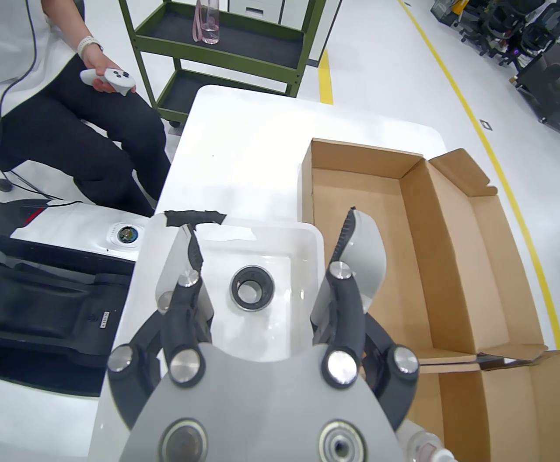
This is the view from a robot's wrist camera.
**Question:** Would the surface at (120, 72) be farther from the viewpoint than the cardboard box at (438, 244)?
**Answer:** Yes

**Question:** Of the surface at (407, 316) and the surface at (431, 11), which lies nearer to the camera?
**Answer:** The surface at (407, 316)

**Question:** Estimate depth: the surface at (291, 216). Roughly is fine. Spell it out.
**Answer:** Thirty-six centimetres

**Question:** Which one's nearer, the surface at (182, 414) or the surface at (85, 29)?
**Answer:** The surface at (182, 414)

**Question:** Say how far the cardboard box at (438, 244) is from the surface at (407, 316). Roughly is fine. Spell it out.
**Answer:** Twelve centimetres

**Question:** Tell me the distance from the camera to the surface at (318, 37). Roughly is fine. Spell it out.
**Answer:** One hundred thirty-nine centimetres

